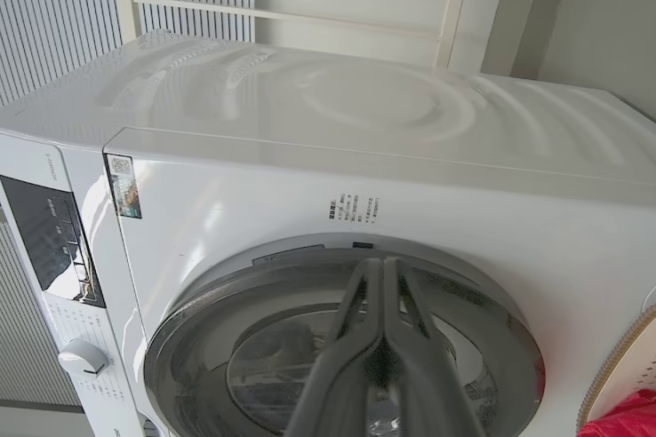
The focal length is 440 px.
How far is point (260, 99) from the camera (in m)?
0.508
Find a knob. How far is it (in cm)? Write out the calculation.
Location: (83, 360)
Endpoints: (64, 347), (100, 371)
Apparent size = sqrt((100 - 64)**2 + (371 - 347)**2) = 43 px
Real size ~ 4.8 cm
Distance = focal length * real size / apparent size = 440 * 4.8 / 43 = 49.1 cm
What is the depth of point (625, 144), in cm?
52.3
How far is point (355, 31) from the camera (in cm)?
115.8
